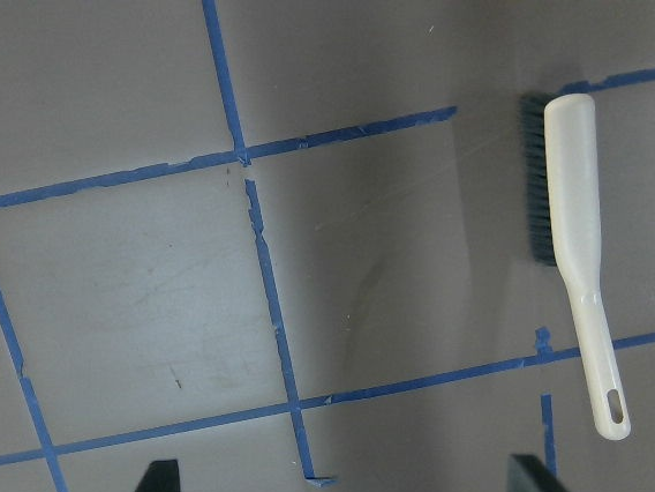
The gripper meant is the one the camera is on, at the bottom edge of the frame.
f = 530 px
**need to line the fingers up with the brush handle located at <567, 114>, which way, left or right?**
right

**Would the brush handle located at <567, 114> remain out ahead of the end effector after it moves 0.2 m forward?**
yes

